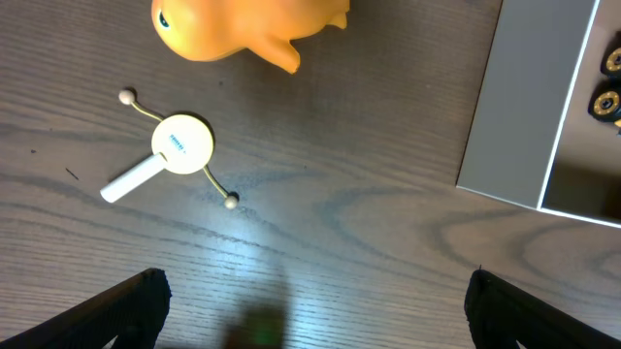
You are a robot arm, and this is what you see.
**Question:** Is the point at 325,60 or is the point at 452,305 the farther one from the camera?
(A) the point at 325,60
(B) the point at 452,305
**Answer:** B

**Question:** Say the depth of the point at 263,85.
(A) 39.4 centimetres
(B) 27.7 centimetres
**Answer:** B

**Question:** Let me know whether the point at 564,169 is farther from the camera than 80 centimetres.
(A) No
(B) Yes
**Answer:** A

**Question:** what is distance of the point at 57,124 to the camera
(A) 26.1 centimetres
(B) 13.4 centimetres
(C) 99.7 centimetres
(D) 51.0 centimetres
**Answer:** A

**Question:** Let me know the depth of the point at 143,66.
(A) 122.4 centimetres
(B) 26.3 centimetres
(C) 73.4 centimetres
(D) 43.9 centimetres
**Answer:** B

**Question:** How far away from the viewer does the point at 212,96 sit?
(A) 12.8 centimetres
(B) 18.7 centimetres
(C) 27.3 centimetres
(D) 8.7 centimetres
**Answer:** C

